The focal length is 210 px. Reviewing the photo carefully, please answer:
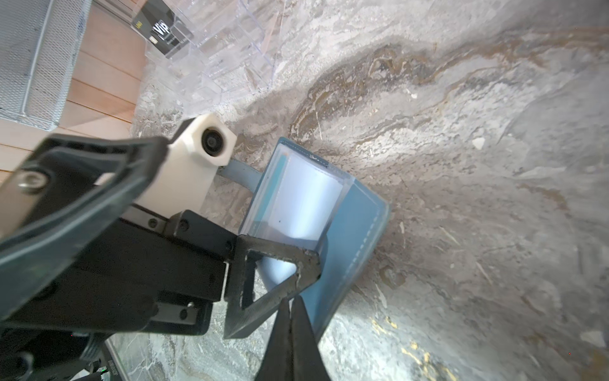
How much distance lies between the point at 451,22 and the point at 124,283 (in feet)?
0.764

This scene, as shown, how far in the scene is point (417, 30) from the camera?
145 millimetres

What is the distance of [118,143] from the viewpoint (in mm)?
72

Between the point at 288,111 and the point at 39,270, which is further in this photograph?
the point at 288,111

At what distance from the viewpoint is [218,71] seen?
315 millimetres

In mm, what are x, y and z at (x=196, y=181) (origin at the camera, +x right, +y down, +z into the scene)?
(-73, -4, 168)

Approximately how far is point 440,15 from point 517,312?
0.163 metres

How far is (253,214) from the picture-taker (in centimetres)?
19.3

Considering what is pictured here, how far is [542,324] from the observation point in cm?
9.2

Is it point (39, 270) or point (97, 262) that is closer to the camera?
point (39, 270)

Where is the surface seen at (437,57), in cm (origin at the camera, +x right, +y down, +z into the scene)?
(9.4, -7.7, 13.5)

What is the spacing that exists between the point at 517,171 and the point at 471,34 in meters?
0.080

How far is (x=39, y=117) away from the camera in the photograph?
0.436m

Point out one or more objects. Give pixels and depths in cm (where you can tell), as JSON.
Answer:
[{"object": "open holder", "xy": [349, 251]}, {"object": "teal card", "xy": [264, 193], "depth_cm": 18.8}]

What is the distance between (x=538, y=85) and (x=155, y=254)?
220 millimetres

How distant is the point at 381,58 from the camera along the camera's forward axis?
159 millimetres

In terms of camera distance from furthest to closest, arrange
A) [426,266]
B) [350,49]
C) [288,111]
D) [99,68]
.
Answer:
[99,68] > [288,111] > [350,49] > [426,266]

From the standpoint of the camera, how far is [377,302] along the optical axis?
0.133m
